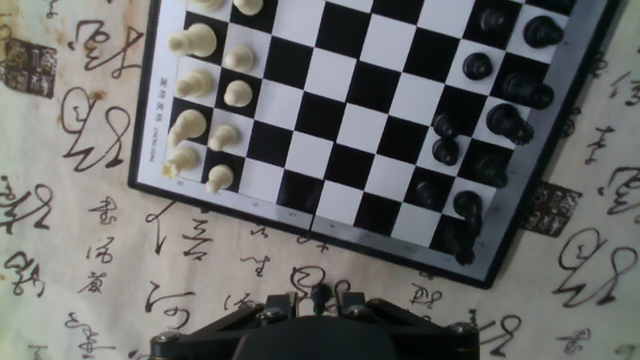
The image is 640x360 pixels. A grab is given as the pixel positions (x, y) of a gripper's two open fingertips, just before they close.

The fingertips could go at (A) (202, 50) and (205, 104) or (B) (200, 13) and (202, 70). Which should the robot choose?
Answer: B

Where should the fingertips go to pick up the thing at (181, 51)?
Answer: [[199, 72], [201, 12]]

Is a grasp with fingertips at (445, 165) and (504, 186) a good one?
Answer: No

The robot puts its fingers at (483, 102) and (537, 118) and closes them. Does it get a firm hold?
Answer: Yes

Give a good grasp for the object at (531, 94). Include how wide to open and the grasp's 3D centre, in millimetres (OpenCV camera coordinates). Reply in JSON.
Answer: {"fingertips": [[479, 95], [546, 118]], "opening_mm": 34, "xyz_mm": [92, -33, 220]}

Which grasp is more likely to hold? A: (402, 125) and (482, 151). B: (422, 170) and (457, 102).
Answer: B

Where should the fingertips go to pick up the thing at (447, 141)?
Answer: [[418, 142], [472, 143]]

